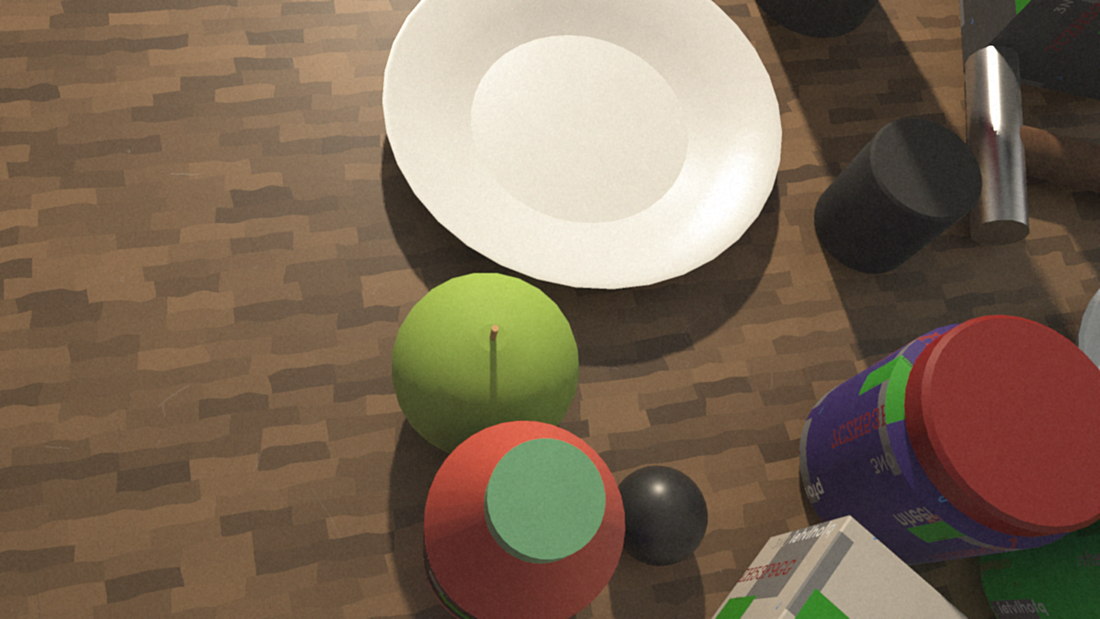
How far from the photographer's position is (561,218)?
397 millimetres

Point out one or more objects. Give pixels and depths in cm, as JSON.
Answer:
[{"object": "plate", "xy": [584, 133], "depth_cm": 41.7}, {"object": "jar", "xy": [962, 442], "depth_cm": 27.8}]

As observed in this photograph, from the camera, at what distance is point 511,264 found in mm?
363

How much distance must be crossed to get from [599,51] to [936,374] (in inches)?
9.64

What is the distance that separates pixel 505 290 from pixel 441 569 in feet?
0.374

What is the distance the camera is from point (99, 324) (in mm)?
351

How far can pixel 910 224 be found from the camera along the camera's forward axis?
36.7cm

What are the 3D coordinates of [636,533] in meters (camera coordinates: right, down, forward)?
(0.033, 0.087, 0.319)

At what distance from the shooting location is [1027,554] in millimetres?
334

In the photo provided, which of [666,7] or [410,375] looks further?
[666,7]

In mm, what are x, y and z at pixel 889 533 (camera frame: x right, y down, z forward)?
(133, 88, 322)

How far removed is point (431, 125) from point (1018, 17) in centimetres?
31.3

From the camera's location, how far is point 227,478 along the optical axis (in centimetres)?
33.6

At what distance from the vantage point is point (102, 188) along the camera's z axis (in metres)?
0.373

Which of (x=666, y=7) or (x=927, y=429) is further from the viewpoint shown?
(x=666, y=7)

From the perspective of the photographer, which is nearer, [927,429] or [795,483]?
[927,429]

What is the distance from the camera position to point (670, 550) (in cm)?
31.8

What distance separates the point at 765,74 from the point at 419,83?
0.176 m
